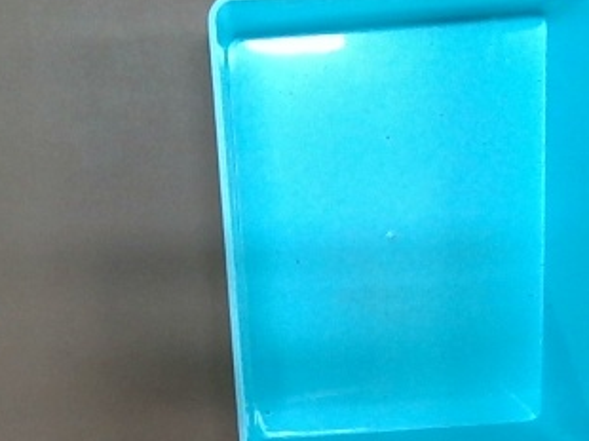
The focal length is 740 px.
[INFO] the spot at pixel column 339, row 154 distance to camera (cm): 53.3
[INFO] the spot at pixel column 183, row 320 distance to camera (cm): 53.5
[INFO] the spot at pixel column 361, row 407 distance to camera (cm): 55.8
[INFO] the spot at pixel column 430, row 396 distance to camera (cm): 56.2
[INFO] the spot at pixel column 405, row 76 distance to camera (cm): 53.1
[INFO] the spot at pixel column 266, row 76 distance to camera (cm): 52.2
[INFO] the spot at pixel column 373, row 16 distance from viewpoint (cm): 49.1
